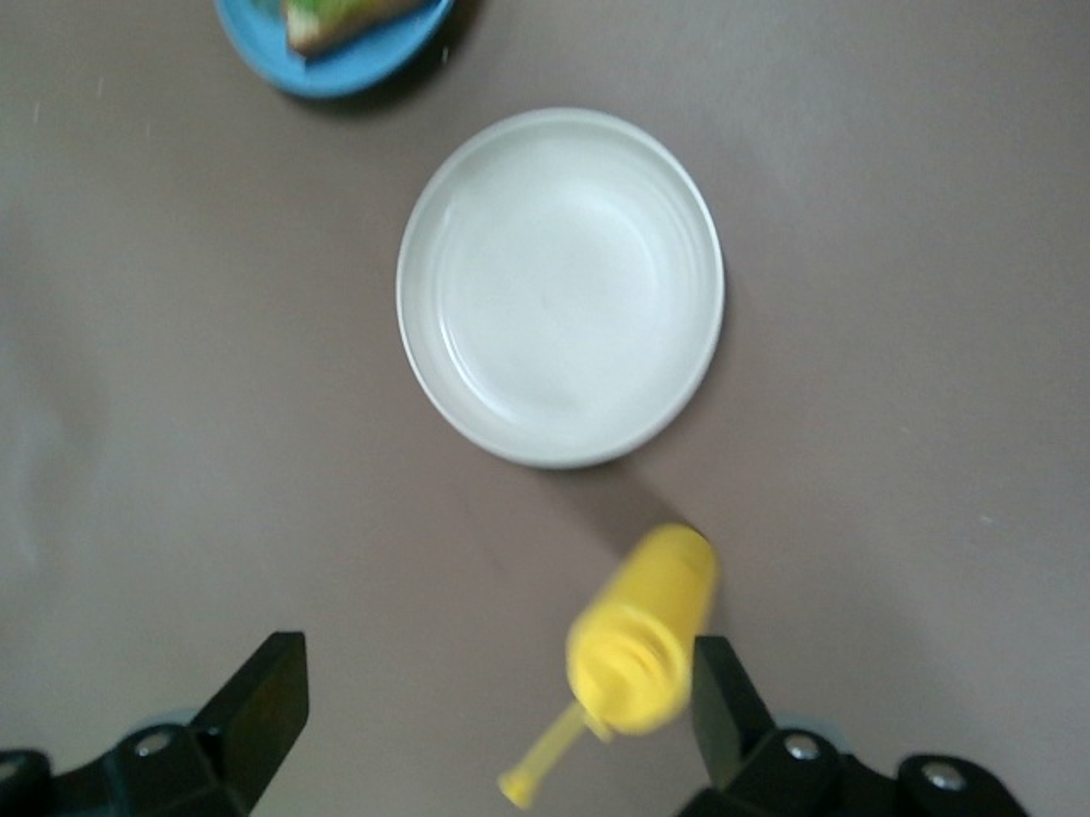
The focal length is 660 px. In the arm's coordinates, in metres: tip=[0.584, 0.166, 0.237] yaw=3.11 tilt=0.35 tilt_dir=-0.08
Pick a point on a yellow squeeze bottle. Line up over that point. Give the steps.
Yellow squeeze bottle: pixel (631, 642)
Where the gripper would land: (668, 470)
Gap right in the picture ≈ 0.007 m (as if seen from straight overhead; perspective puts the point's pixel left of the landing spot)
Gap up in the picture ≈ -0.047 m
Picture right, in the arm's axes = (cos(yaw), sin(yaw)) = (cos(3.11), sin(3.11)) = (-1.000, 0.032)
Picture up, in the arm's axes = (-sin(yaw), cos(yaw)) = (-0.032, -1.000)
Move = gap right · picture right + gap up · picture up = 0.007 · (-1.000, 0.032) + (-0.047) · (-0.032, -1.000) = (-0.005, 0.047) m
New position = tip + move = (0.584, 0.166) + (-0.005, 0.047) = (0.579, 0.213) m
Length of the move = √((-0.005)² + 0.047²) = 0.047 m
Already lined up (within 0.02 m)? 0.047 ≥ 0.02, so no
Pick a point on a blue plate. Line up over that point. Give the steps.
Blue plate: pixel (380, 50)
Where the gripper would land: (668, 470)
Gap right in the picture ≈ -0.181 m
Gap up in the picture ≈ 0.262 m
Picture right, in the arm's axes = (cos(yaw), sin(yaw)) = (cos(3.11), sin(3.11)) = (-1.000, 0.032)
Picture up, in the arm's axes = (-sin(yaw), cos(yaw)) = (-0.032, -1.000)
Move = gap right · picture right + gap up · picture up = -0.181 · (-1.000, 0.032) + 0.262 · (-0.032, -1.000) = (0.173, -0.268) m
New position = tip + move = (0.584, 0.166) + (0.173, -0.268) = (0.757, -0.102) m
Length of the move = √(0.173² + (-0.268)²) = 0.319 m
Already lined up (within 0.02 m)? 0.319 ≥ 0.02, so no
